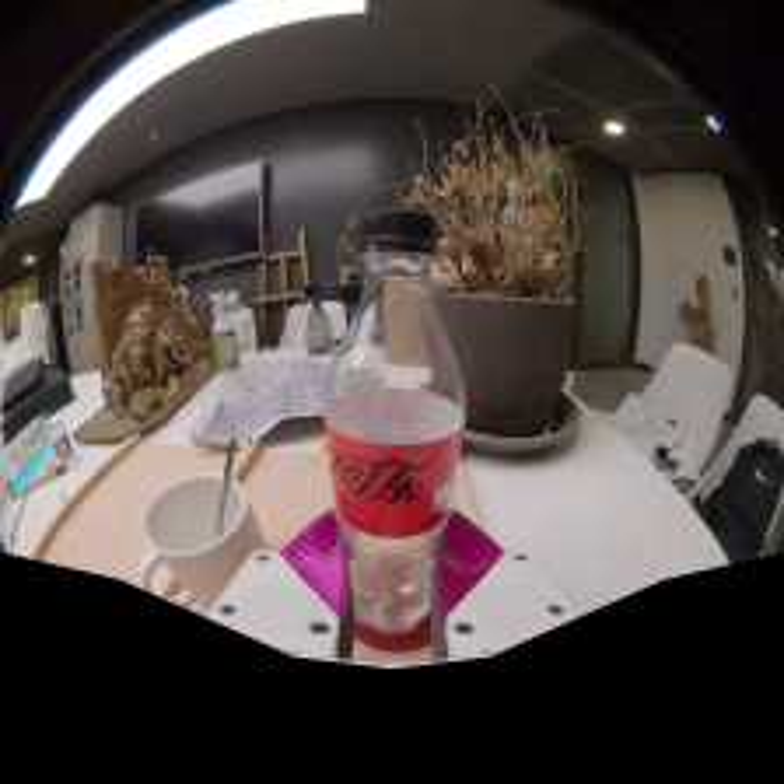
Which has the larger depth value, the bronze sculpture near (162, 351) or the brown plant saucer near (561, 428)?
The bronze sculpture
